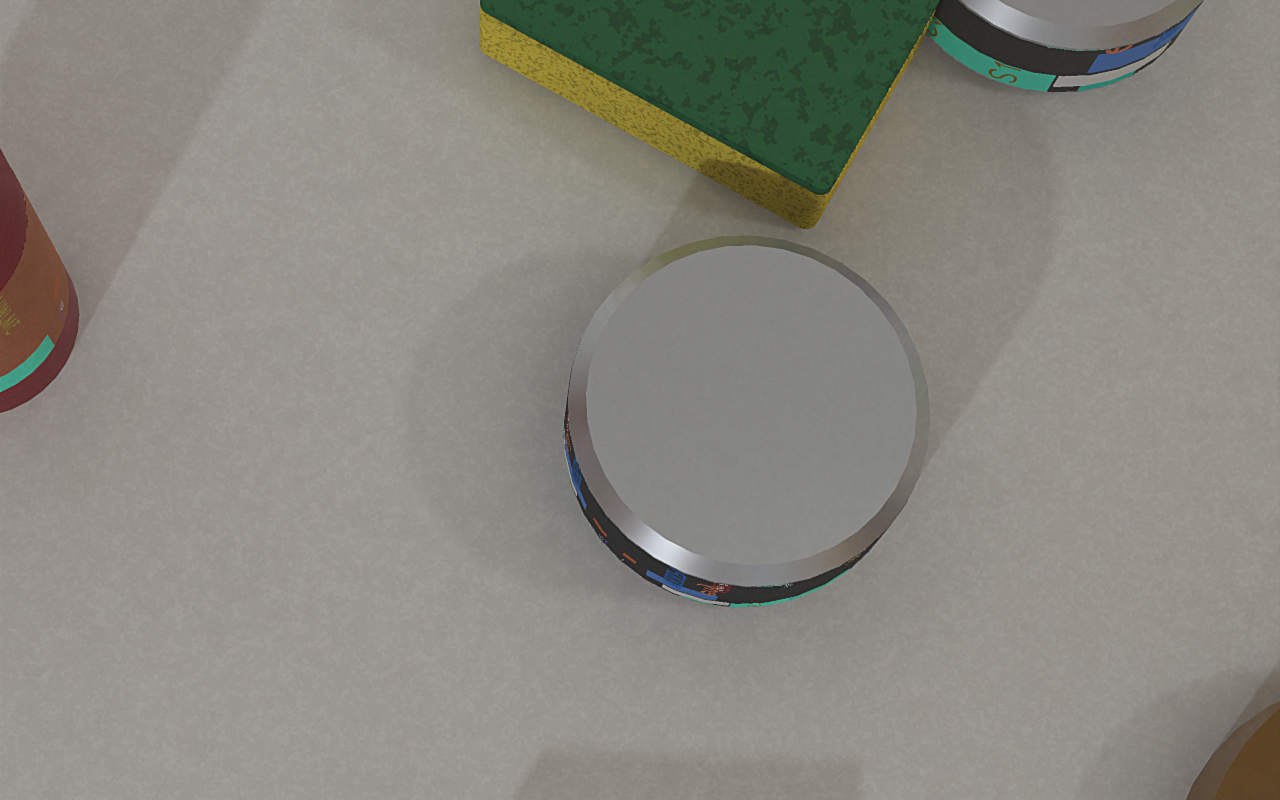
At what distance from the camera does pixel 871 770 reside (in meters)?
0.52

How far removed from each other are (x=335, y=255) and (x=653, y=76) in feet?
0.30

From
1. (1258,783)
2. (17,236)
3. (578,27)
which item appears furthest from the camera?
(578,27)

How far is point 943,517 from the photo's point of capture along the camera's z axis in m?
0.54

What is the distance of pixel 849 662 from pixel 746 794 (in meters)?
0.04

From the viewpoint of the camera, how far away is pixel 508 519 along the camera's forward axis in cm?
52.8

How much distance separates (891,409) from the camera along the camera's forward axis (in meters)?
0.51

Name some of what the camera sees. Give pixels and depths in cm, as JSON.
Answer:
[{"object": "can", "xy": [744, 420], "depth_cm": 50.3}]

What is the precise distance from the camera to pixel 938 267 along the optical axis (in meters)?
0.55

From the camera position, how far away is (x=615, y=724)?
517 millimetres

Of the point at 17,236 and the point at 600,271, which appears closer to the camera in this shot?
the point at 17,236

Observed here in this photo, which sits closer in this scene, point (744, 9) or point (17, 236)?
point (17, 236)

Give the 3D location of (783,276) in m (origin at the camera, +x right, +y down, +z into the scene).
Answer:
(0.034, -0.029, 0.513)

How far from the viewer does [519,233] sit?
0.55m

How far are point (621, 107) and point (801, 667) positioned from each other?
5.72 inches

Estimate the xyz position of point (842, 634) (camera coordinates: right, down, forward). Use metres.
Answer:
(0.049, 0.057, 0.527)

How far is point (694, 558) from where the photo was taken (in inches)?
19.46

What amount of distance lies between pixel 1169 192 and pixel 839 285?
0.11 meters
